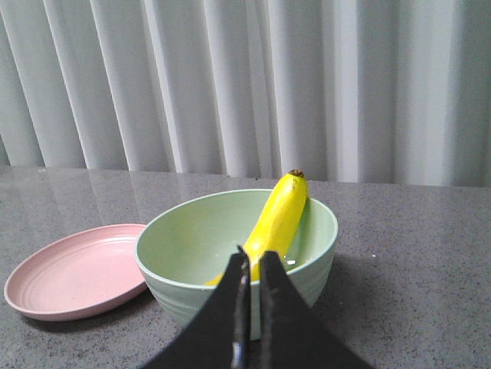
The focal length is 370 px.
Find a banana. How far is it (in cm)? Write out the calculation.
Location: (275, 228)
Opposite edges: (259, 216), (294, 235)
Size in pixels = √((294 − 259)² + (235 − 216)²) = 40 px
Real size ≈ 4.2 cm
Distance from the camera = focal length × real size / size in pixels = 370 × 4.2 / 40 = 38.9 cm
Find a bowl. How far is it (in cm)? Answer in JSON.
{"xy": [186, 246], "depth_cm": 43.6}
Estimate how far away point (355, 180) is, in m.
0.723
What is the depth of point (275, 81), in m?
0.712
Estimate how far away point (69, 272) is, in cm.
50.3
